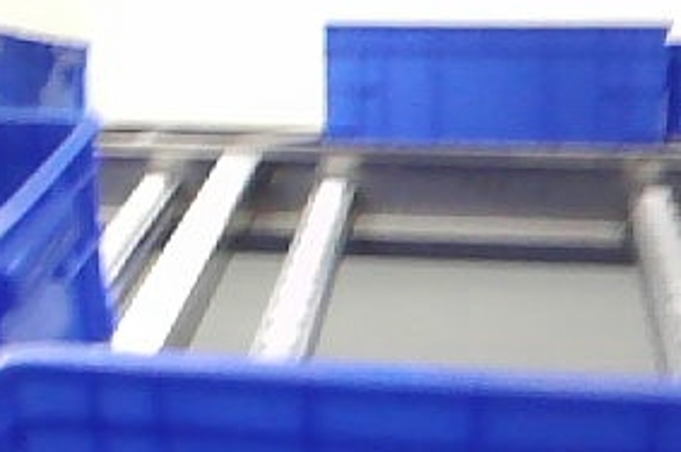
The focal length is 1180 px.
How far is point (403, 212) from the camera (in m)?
1.159
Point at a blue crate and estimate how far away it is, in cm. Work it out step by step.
Position in the image: (403, 82)
Opposite edges: (328, 85), (665, 85)
Size in the image = 665 - 328 = 337 px
Actual size ~ 41.7 cm
Depth = focal length * actual size / size in the image = 1180 * 41.7 / 337 = 146.0 cm
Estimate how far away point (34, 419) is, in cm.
51.3
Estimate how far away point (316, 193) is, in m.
1.131
